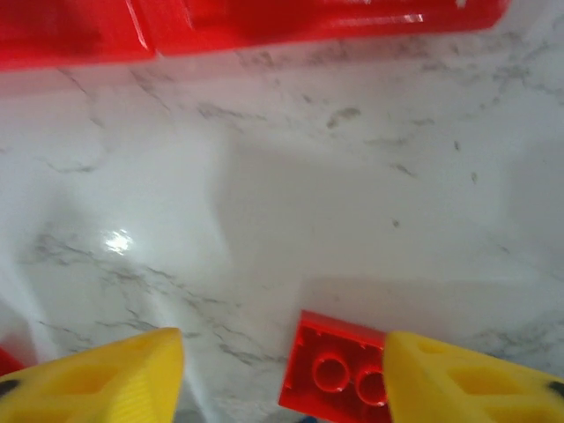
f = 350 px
Lining the jaws up with the small red plastic brick at (x=340, y=370) requires a translation of 21 mm right and 33 mm down.
The fingertips would come level with the small red plastic brick at (x=340, y=370) after a forward move of 22 mm.
